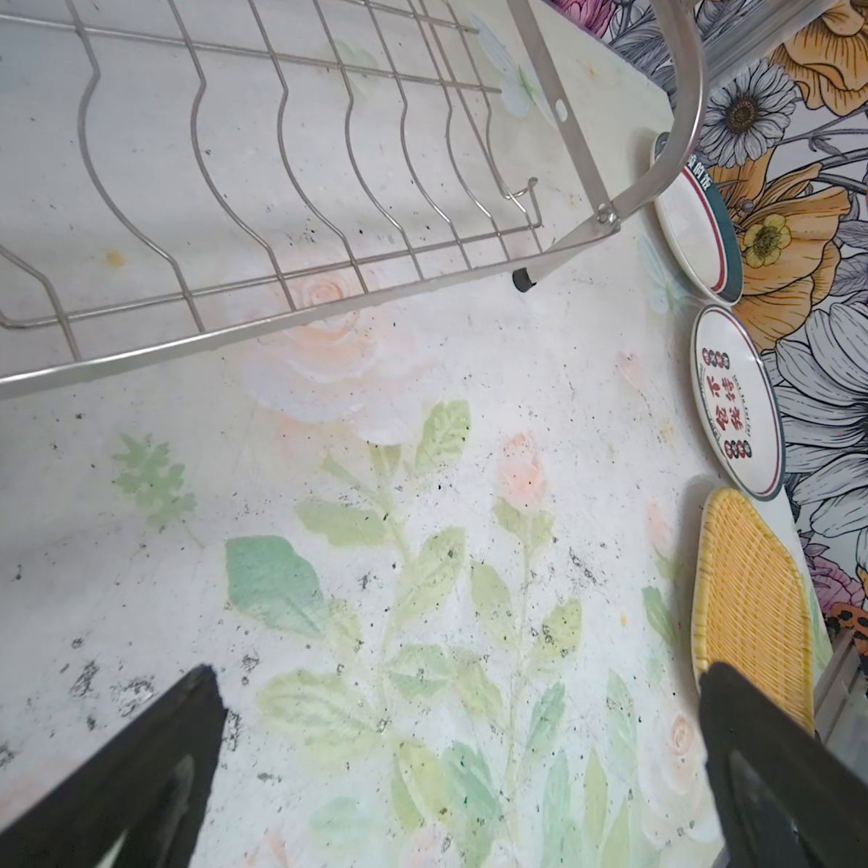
[INFO] fingers-to-dish rack at (x=78, y=176) vertical offset, gripper frame: up 82 millimetres
[INFO] claw tip to the yellow woven plate at (x=753, y=616) distance: 441 millimetres
[INFO] the dish rack at (x=78, y=176) z-depth: 189 millimetres
[INFO] the dish rack at (x=78, y=176) left-right relation to gripper: left
